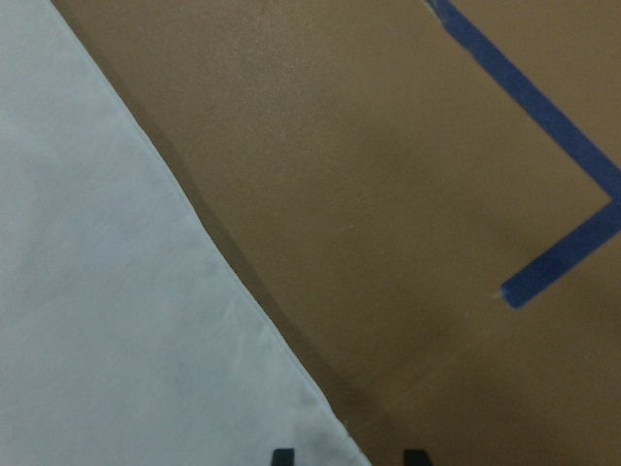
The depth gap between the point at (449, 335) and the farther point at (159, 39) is 0.047 metres.
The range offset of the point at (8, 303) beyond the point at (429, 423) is 0.032 metres.
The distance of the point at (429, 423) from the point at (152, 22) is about 0.211 metres.
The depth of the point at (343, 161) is 0.184 metres.
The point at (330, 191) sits 0.182 metres from the camera.
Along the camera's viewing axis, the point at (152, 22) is 0.213 metres out.
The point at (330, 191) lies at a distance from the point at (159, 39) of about 0.112 metres.
